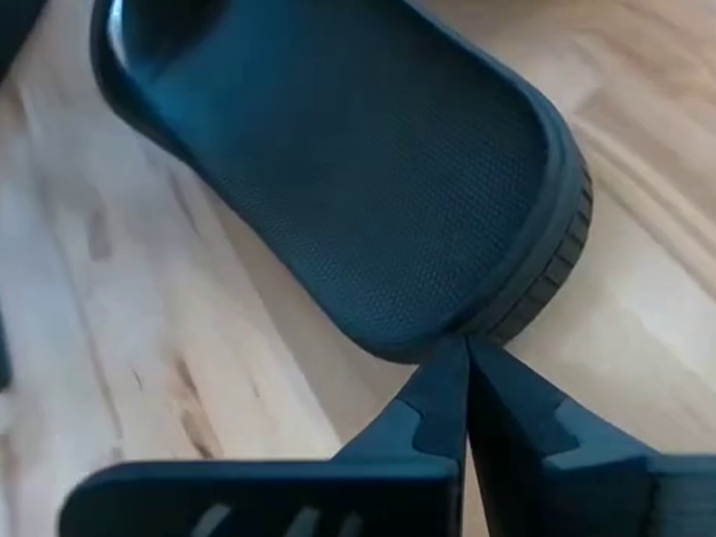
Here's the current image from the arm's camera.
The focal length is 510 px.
1. distance from camera to pixel (x=66, y=97) (cm)? Return JSON.
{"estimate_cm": 32.8}
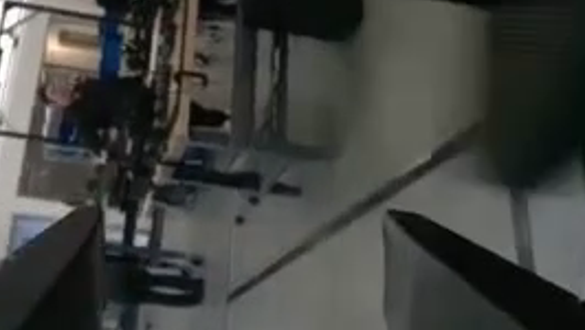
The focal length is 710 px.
2. distance from camera to pixel (x=451, y=45) (cm)? Return JSON.
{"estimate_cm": 293.0}
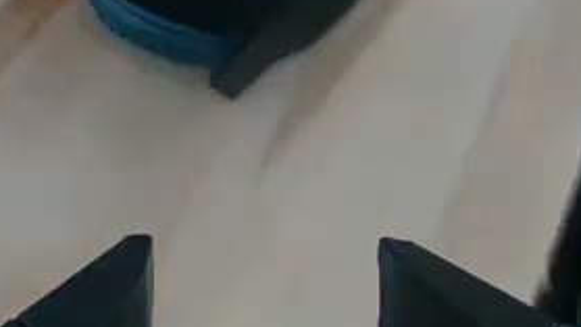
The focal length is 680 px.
3. distance from camera to pixel (x=5, y=275) (cm)? Return JSON.
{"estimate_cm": 21.3}
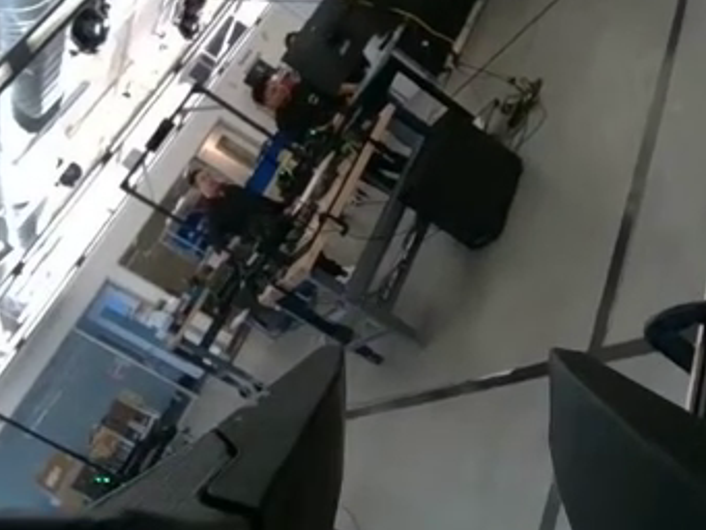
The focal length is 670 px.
4. distance from camera to pixel (x=603, y=379) (cm)? Return JSON.
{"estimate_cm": 8.8}
